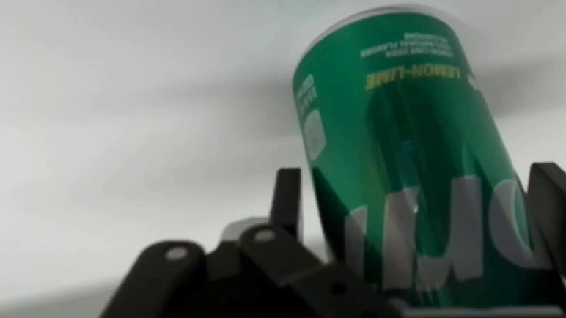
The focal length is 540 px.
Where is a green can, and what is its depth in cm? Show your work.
Location: (409, 132)
Edges: (321, 220), (505, 147)
Apparent size = √((505 − 321)² + (220 − 147)²) = 198 px
True size ≈ 5.5 cm
Distance from the camera = focal length × true size ÷ apparent size = 540 × 5.5 ÷ 198 = 15.0 cm
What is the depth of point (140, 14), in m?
0.15
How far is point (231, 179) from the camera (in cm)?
23.5
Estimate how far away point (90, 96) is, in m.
0.17
